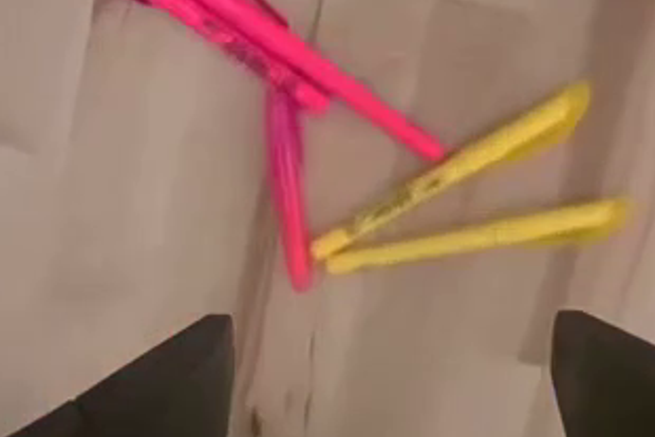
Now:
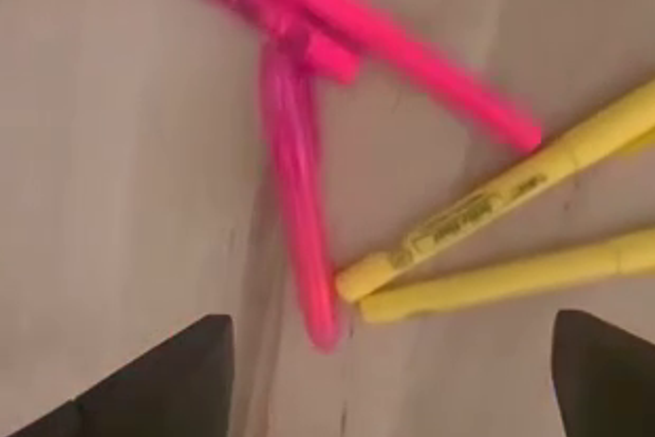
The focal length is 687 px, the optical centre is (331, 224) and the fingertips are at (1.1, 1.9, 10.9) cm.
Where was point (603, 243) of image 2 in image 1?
[486, 224]
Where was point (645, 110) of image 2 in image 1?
[508, 138]
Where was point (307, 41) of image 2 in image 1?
[296, 88]
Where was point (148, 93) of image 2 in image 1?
[191, 118]
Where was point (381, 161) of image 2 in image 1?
[341, 165]
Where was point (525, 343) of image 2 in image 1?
[440, 290]
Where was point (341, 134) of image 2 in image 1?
[316, 145]
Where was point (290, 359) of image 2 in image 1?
[277, 297]
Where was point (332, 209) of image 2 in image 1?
[309, 195]
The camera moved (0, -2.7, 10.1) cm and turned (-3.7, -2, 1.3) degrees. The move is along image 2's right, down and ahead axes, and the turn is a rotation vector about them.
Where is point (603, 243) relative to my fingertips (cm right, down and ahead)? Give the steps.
In image 1: (486, 224)
Lens distortion: small
Without the rotation = (486, 224) rotated by (3.7, 2, -1.3) degrees = (511, 176)
Disparity in x = 511 - 603 = -92 px
Pixels from centre = 511 - 331 = 180 px
Depth = (focal length * move right - pixels from centre * move ahead) / disparity = (687 * 0 - 180 * 10.1) / (-92) = (0 - 1818) / (-92) = -1818 / (-92) = 19.8 cm
Right of the camera = (x - centre x) * depth / focal length = (603 - 331) * 19.8 / 687 = 7.8 cm
Down from the camera = (y - centre y) * depth / focal length = (243 - 224) * 19.8 / 687 = 0.5 cm
From the fingertips = (right, down, depth) - fingertips = (7.8, 0.5, 19.8) - (1.1, 1.9, 10.9) = (6.7, -1.4, 8.9) cm
Between the fingers? no
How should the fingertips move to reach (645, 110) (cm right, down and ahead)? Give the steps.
In image 1: (508, 138)
Lens distortion: small
Without the rotation = (508, 138) rotated by (3.7, 2, -1.3) degrees = (533, 87)
Disparity in x = 533 - 645 = -112 px
Pixels from centre = 533 - 331 = 202 px
Depth = (focal length * move right - pixels from centre * move ahead) / disparity = (687 * 0 - 202 * 10.1) / (-112) = (0 - 2040.2) / (-112) = -2040.2 / (-112) = 18.2 cm
Right of the camera = (x - centre x) * depth / focal length = (645 - 331) * 18.2 / 687 = 8.3 cm
Down from the camera = (y - centre y) * depth / focal length = (110 - 224) * 18.2 / 687 = -3.0 cm
From the fingertips = (right, down, depth) - fingertips = (8.3, -3.0, 18.2) - (1.1, 1.9, 10.9) = (7.2, -4.9, 7.3) cm
Between the fingers? no
